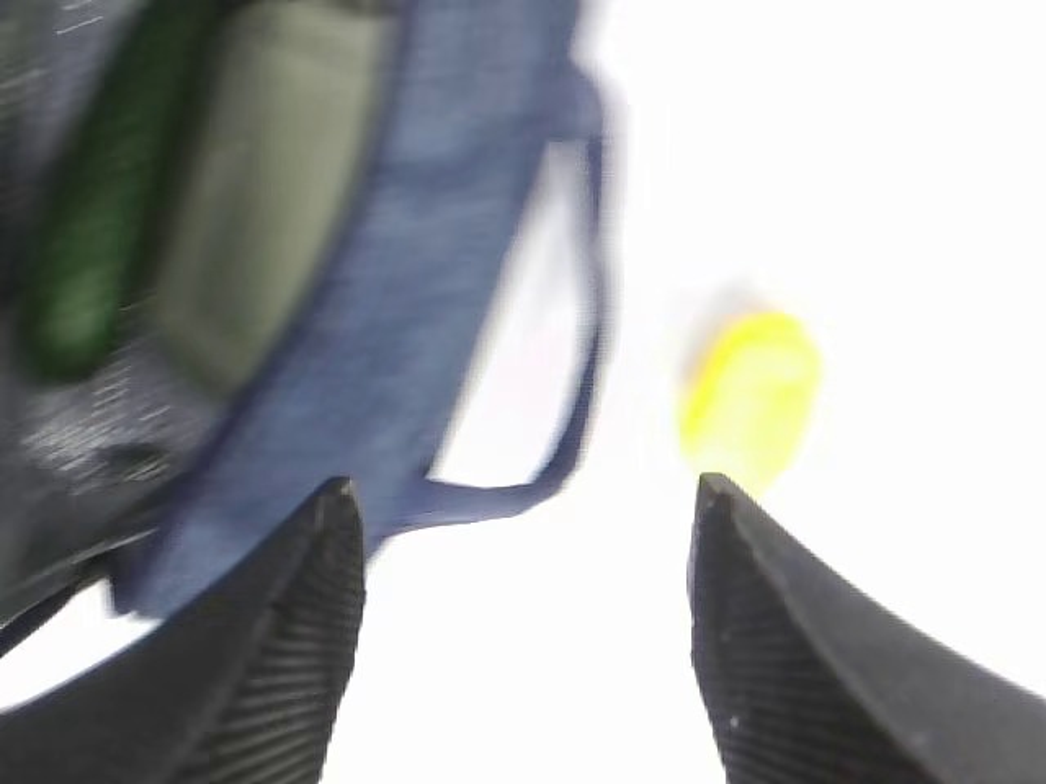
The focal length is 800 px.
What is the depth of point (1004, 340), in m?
0.257
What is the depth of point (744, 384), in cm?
31.1
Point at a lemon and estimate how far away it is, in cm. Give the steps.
Location: (749, 402)
Edge pixels: (695, 368), (808, 425)
Size in pixels = sqrt((808 - 695)^2 + (425 - 368)^2) = 127 px
Actual size: about 4.8 cm
Depth = focal length * actual size / size in pixels = 800 * 4.8 / 127 = 30.2 cm
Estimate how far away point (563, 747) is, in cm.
36.8
